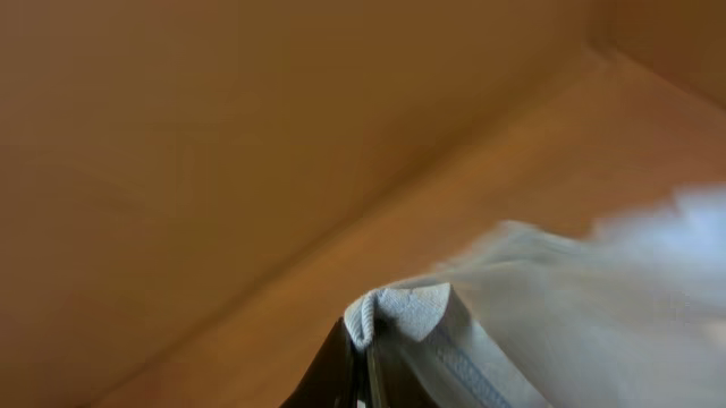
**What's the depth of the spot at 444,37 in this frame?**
46.0 cm

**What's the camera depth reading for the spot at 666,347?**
38.6 cm

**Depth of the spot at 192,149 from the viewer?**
43.9 cm

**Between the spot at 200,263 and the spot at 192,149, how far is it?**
22.3 cm

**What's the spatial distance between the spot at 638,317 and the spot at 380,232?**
36.3 cm

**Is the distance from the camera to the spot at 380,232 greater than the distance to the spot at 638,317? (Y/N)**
Y

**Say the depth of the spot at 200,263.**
58.4 cm

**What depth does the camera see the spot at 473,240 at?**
54.5 cm

